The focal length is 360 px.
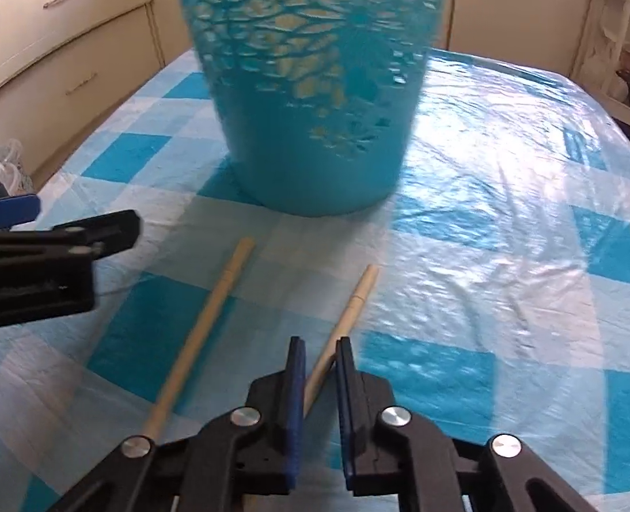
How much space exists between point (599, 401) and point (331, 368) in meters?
0.12

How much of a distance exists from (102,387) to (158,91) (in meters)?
0.28

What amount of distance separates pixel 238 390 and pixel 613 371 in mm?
161

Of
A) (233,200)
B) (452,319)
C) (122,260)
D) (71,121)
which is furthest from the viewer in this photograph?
(71,121)

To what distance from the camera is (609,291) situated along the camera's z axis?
0.447 ft

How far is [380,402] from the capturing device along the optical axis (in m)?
0.09

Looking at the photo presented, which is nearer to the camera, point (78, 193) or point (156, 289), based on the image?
point (156, 289)

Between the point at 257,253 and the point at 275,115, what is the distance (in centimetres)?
6.4

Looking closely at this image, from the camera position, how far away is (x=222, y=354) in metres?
0.13

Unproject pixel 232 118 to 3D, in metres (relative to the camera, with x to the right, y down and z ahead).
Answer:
(-0.036, -0.060, 0.144)

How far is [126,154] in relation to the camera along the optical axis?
0.746 ft

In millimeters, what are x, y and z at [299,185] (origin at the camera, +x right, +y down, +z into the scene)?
(-7, -33, 163)

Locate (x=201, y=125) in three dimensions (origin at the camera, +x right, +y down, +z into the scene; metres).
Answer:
(-0.085, -0.098, 0.244)

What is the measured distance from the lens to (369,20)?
0.10 m

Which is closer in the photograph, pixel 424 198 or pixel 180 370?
pixel 180 370

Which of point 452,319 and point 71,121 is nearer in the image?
point 452,319

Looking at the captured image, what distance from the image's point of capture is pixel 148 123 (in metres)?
0.25

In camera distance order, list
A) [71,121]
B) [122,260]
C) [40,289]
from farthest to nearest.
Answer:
[71,121], [122,260], [40,289]

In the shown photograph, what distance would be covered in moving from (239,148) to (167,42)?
4.539 feet

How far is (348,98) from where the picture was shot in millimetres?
127

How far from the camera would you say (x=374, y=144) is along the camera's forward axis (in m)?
0.15

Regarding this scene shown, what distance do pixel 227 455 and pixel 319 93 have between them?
0.12m

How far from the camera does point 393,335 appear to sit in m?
0.13
